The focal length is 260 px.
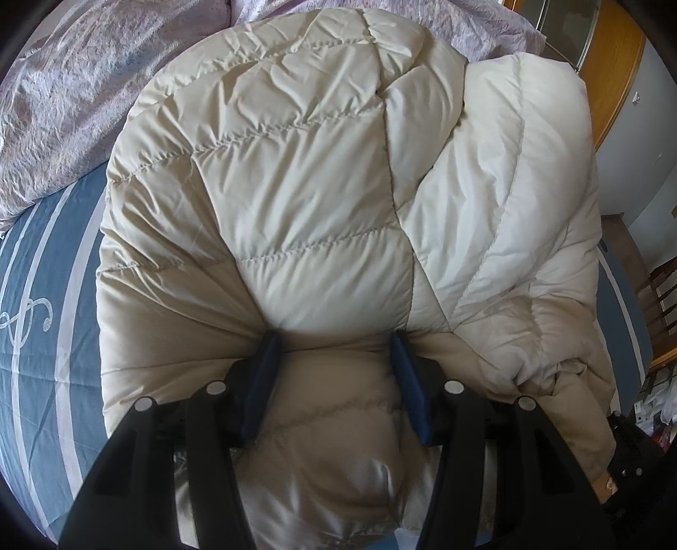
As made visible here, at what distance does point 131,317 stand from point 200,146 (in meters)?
0.07

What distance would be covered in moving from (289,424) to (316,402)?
0.53 inches

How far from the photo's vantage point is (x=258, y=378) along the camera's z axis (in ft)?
0.26

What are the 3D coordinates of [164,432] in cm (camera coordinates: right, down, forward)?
(-5.0, 4.6, 5.3)

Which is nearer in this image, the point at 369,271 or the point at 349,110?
the point at 349,110

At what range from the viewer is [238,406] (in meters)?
0.07

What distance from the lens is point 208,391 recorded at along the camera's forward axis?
0.218 ft

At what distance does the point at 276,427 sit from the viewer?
8.0 centimetres

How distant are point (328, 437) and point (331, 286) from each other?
0.180ft

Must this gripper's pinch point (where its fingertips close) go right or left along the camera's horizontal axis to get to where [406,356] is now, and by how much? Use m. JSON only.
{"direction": "right", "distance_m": 0.025}

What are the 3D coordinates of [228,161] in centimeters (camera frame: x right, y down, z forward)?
(-3.6, -3.8, 7.6)

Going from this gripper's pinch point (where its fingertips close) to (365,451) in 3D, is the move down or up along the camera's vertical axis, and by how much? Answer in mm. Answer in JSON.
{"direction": "down", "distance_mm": 25}

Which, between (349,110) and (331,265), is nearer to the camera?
(349,110)

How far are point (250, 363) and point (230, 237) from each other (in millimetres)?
45

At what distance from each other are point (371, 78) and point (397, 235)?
56mm

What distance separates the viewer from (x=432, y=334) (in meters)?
0.10

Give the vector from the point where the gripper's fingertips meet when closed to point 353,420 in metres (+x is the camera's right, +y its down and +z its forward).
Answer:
(0.006, 0.018, -0.046)

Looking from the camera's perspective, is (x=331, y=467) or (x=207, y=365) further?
(x=207, y=365)

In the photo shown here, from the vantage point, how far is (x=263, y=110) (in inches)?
2.77

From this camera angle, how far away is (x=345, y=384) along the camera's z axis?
9.7 centimetres

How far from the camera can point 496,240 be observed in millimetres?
76

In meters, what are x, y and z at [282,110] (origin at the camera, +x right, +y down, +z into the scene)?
(-0.018, -0.053, 0.071)

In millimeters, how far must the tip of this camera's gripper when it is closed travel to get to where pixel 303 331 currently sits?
32

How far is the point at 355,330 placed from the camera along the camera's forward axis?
105mm

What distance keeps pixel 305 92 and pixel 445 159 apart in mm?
52
